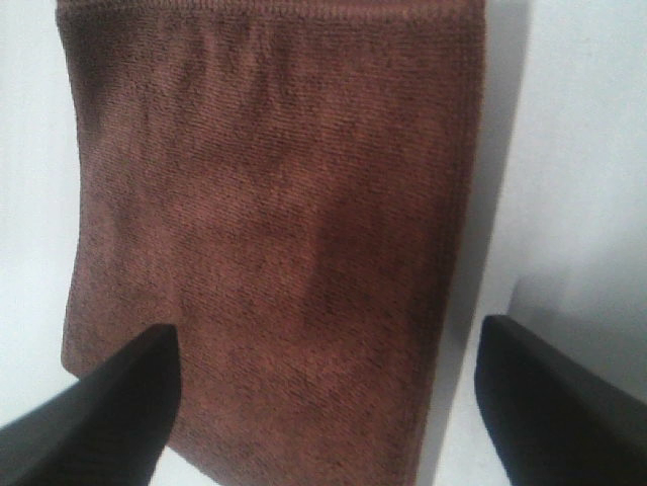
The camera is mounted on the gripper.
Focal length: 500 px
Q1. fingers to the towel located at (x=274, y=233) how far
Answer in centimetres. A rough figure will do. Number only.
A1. 5

